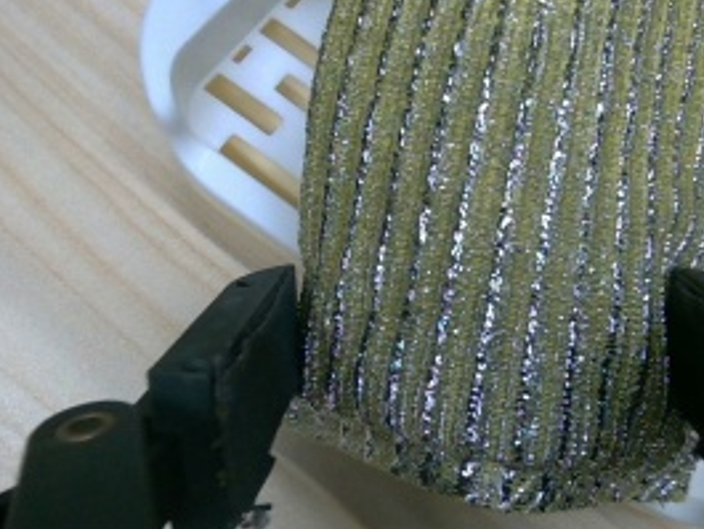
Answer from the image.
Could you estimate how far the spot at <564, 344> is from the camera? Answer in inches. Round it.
3

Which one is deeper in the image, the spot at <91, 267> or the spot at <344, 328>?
spot at <91, 267>

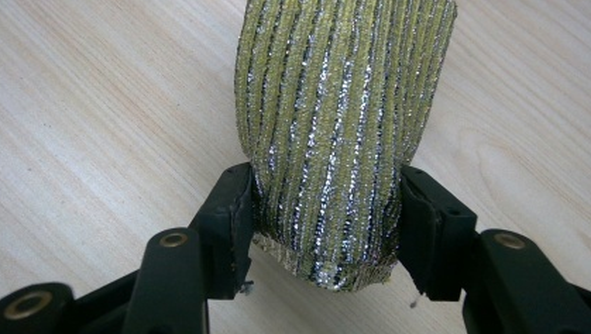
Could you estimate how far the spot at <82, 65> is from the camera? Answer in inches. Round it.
6

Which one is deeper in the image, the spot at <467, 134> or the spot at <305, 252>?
spot at <467, 134>

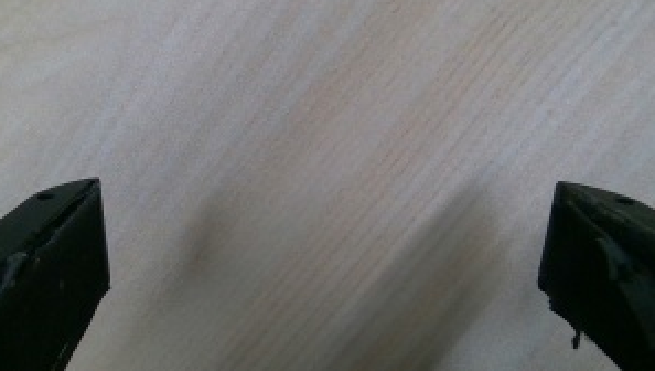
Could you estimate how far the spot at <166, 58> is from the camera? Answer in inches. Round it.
5

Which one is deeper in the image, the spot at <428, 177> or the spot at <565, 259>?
spot at <428, 177>

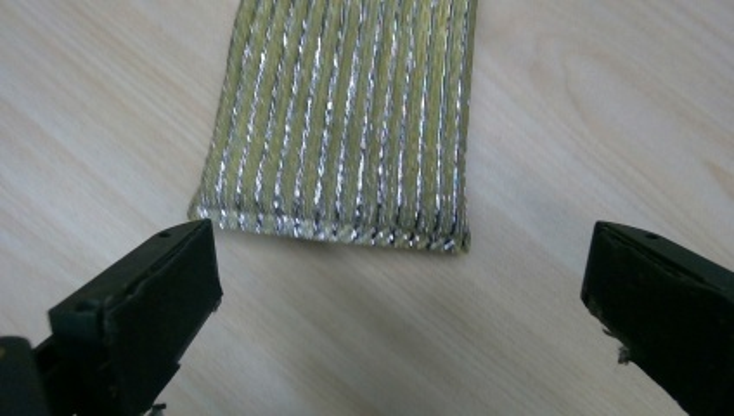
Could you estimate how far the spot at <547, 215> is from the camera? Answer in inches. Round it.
6

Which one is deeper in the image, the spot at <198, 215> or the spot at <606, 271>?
spot at <198, 215>

